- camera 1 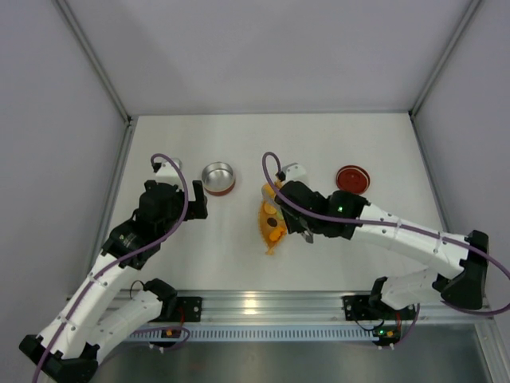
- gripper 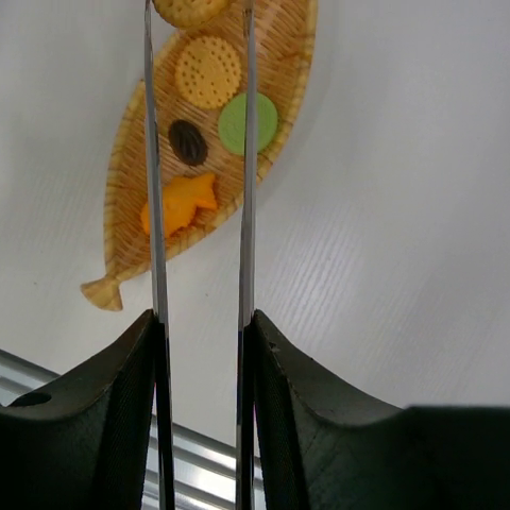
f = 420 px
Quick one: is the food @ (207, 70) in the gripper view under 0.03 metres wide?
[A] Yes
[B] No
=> B
